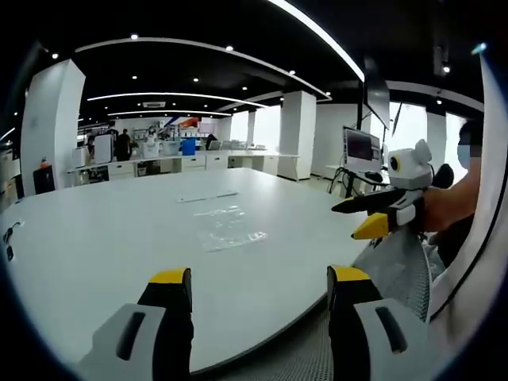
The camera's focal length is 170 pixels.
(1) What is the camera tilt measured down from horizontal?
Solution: Approx. 17°.
